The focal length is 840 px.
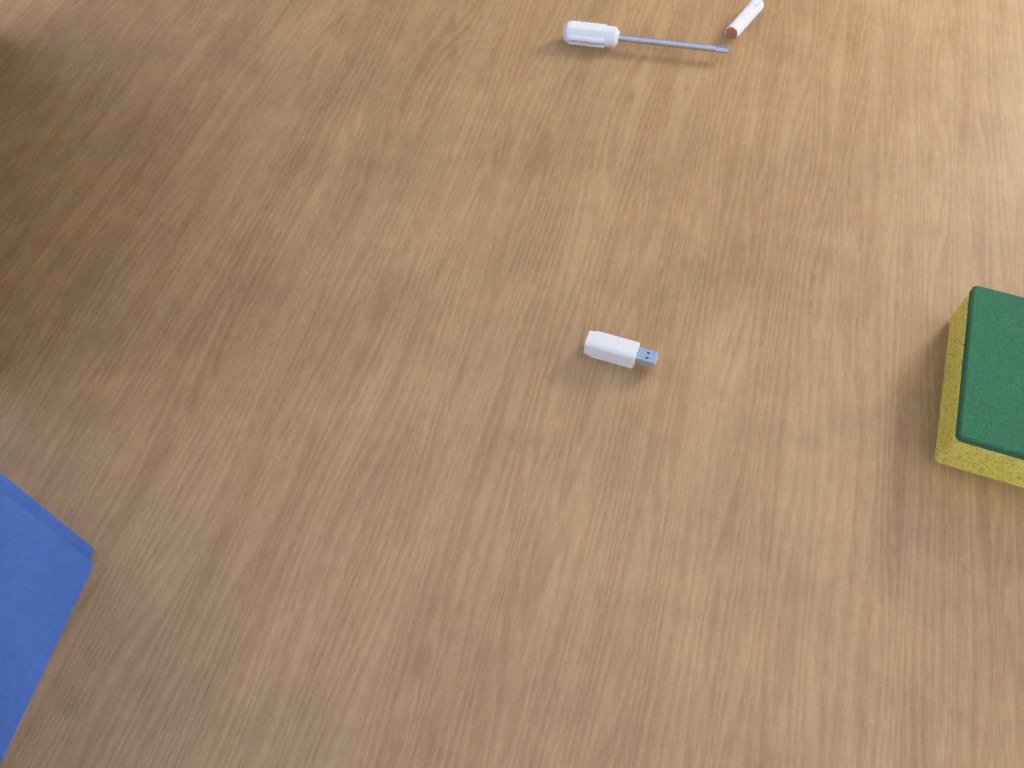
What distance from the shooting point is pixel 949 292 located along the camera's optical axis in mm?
519

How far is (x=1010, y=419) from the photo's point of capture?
0.436m

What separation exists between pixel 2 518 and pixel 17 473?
115 mm

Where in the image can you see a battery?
(744, 19)

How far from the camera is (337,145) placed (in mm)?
591

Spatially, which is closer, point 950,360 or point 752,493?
point 752,493

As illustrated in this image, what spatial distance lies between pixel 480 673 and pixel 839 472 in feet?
0.724

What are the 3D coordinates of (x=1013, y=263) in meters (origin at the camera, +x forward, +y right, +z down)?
(0.531, 0.318, -0.076)

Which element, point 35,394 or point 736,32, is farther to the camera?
point 736,32

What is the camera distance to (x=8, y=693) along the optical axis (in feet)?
1.250

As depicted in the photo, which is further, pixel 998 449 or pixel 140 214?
pixel 140 214

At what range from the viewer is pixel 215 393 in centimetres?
48.5

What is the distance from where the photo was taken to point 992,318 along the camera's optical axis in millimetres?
469

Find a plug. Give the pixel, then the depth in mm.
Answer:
[618, 350], 483 mm

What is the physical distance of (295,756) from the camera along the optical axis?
38.4 cm

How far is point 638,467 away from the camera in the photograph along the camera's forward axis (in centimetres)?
45.9

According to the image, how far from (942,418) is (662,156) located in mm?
252

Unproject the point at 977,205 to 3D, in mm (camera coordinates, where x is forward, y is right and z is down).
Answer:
(557, 310, -119)
